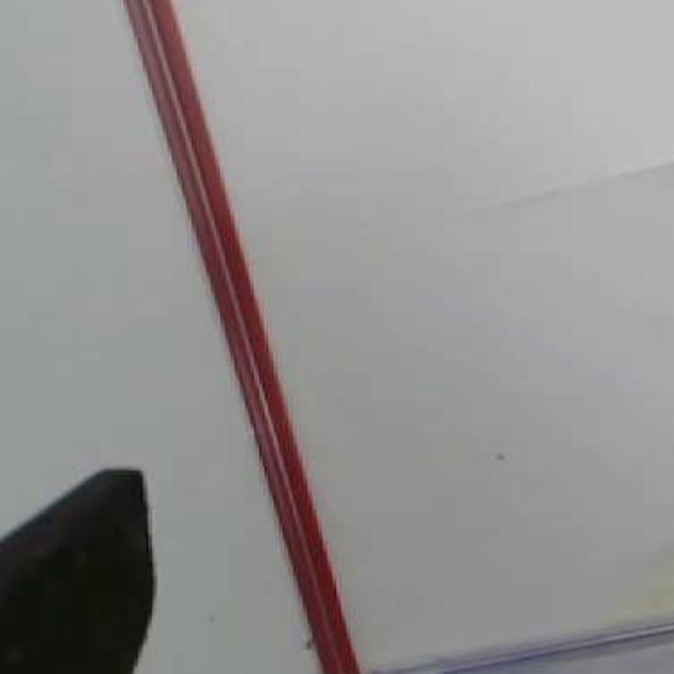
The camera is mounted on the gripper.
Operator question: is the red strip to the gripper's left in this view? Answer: Yes
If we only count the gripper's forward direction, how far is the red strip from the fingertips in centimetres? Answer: 10.5 centimeters
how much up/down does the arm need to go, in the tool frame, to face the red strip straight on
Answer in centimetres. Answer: 10.7 centimeters down
